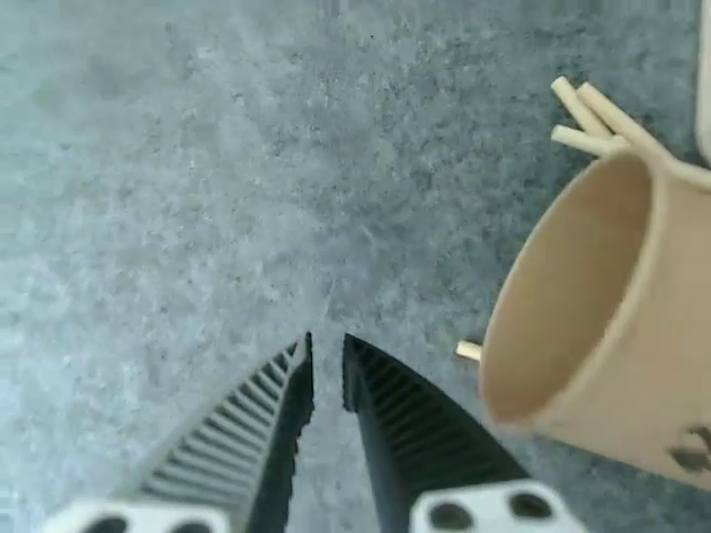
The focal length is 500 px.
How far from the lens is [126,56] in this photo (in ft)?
0.566

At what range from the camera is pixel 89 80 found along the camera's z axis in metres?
0.175

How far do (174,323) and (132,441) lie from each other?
0.046 m

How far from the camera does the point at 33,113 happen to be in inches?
7.00

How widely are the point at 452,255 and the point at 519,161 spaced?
3.6cm

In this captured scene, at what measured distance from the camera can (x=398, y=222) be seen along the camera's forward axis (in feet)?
0.543

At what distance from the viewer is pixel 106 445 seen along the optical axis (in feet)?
0.599

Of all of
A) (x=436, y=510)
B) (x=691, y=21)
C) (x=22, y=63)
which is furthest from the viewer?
(x=22, y=63)

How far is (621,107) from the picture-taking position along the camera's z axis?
6.15 inches

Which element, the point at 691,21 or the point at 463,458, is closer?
the point at 463,458

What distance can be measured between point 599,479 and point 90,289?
0.606 ft

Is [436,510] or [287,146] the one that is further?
[287,146]

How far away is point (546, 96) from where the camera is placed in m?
0.158

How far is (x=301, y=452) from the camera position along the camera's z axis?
0.174m

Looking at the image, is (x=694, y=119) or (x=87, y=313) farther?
(x=87, y=313)

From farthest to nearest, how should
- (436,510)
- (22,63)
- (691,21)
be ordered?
(22,63) → (691,21) → (436,510)

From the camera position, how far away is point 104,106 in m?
0.174

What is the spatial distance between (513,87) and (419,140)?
3.3cm

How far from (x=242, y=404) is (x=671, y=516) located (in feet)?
0.494

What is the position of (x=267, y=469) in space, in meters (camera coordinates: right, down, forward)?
(-0.014, 0.034, 0.085)

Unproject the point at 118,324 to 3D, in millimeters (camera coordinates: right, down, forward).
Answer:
(-83, 21, 179)

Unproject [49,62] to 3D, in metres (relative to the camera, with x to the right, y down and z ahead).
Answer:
(-0.106, -0.071, 0.176)
